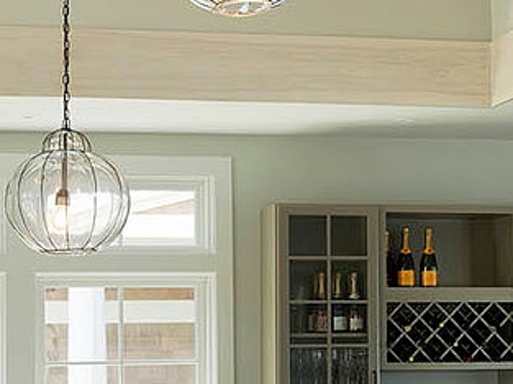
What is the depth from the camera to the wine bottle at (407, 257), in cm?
641.4
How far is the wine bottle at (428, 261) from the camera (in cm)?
641.4
